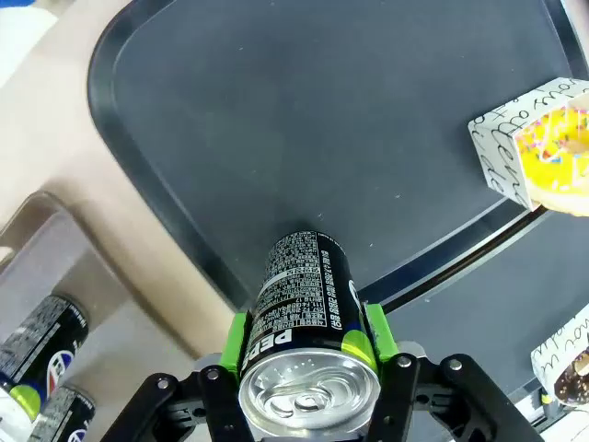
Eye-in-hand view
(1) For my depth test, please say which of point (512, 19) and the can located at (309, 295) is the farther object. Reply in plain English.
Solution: Of the two, point (512, 19) and the can located at (309, 295), the farther is point (512, 19).
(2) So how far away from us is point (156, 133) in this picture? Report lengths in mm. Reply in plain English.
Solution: Relative to the camera, point (156, 133) sits at a depth of 194 mm.
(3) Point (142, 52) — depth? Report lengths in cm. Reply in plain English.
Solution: Point (142, 52) sits 17.4 cm from the camera.
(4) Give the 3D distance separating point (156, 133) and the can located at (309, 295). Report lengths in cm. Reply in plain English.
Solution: From point (156, 133) to the can located at (309, 295) it is 14.3 cm.
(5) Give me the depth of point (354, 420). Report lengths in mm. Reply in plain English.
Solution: Relative to the camera, point (354, 420) sits at a depth of 103 mm.
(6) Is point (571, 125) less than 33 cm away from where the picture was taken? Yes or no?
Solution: Yes
